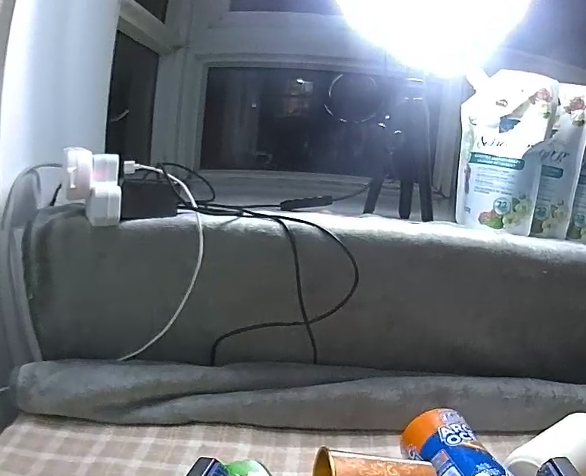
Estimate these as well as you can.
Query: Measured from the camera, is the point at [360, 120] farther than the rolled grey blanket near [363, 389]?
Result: yep
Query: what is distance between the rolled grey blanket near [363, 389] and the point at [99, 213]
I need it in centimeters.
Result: around 32 cm
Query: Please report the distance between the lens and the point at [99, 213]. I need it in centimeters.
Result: around 44 cm
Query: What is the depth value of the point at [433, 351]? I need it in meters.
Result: around 0.46 m
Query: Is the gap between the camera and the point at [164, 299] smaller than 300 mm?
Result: nope
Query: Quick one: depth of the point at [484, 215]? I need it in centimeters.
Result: around 55 cm
